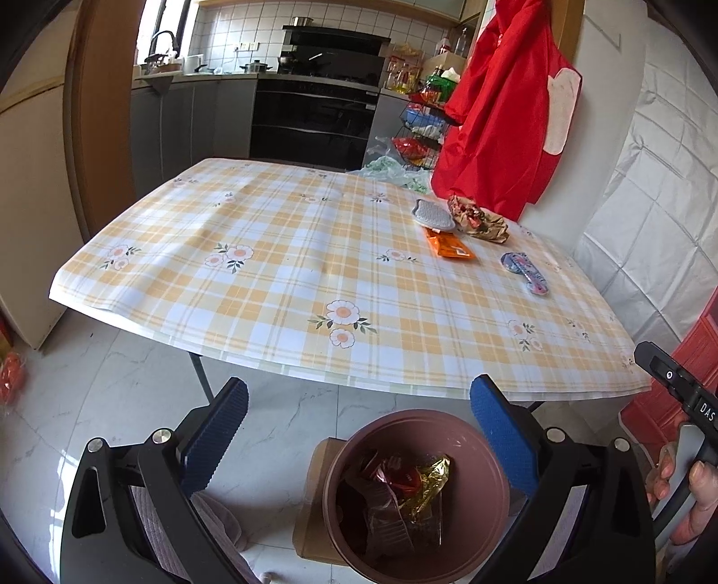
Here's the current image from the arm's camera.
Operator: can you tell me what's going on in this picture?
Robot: a two-jawed gripper is facing a table with a yellow plaid flowery cloth and a few small items on it, with a bin of wrappers below and a kitchen behind.
Operator: Guess how far the surface at (x=567, y=145) is from the lens. Tell me briefly.
Robot: Close to 55.8 centimetres.
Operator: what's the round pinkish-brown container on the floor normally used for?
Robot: holding trash
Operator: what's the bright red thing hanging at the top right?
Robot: a red garment
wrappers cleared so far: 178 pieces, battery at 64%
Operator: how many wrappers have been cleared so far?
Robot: 178 pieces
